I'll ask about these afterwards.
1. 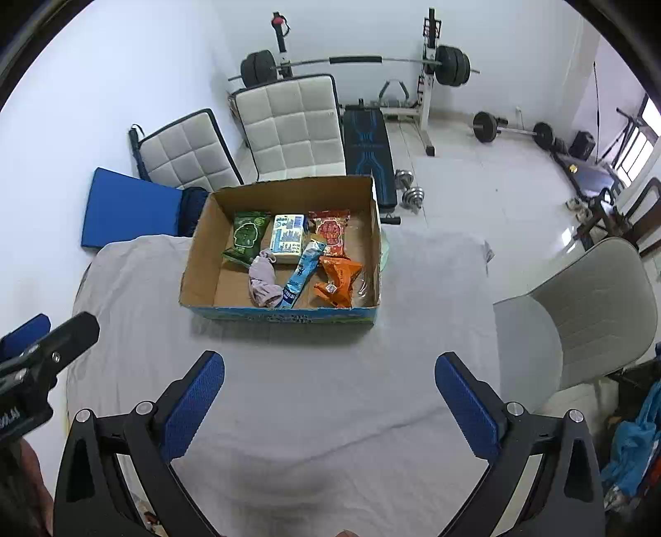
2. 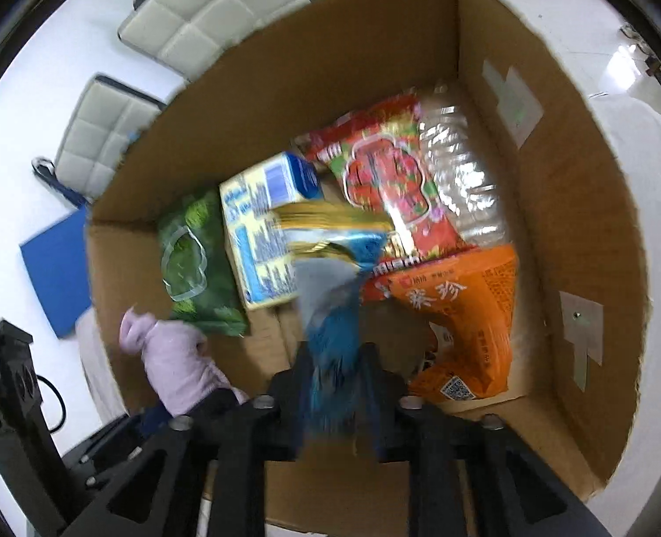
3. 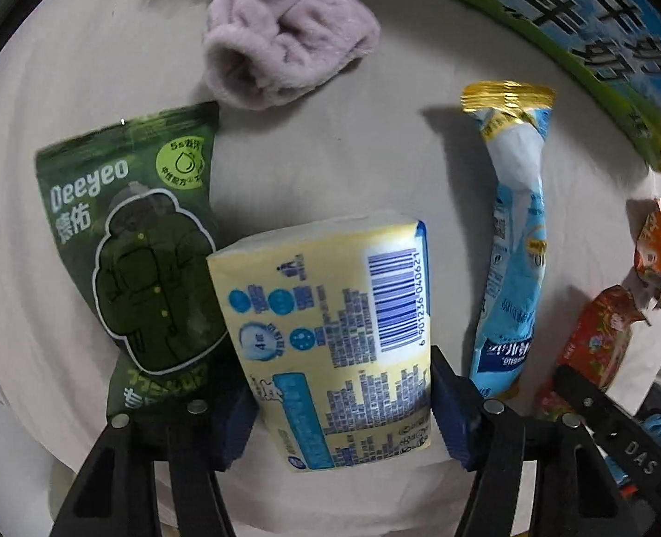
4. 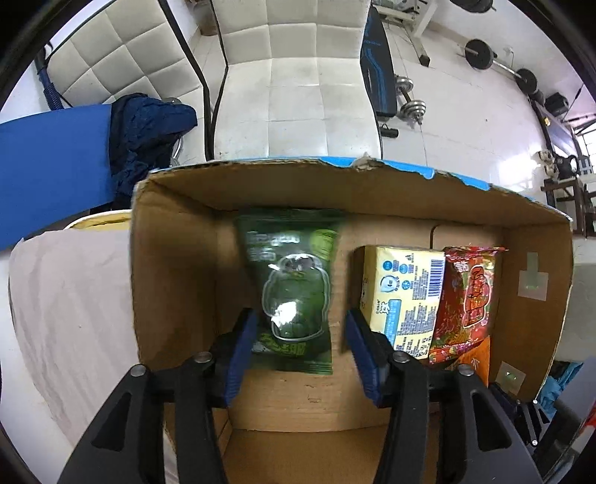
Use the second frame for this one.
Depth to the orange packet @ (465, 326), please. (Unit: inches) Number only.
4.8
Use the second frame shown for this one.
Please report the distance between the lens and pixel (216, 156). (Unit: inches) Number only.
6.9
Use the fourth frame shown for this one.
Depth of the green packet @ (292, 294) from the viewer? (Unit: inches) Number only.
6.1
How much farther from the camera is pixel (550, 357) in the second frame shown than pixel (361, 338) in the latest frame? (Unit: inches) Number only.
1.8
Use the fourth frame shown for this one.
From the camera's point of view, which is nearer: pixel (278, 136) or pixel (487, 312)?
pixel (487, 312)
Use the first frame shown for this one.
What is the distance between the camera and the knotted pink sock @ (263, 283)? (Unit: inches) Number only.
17.2
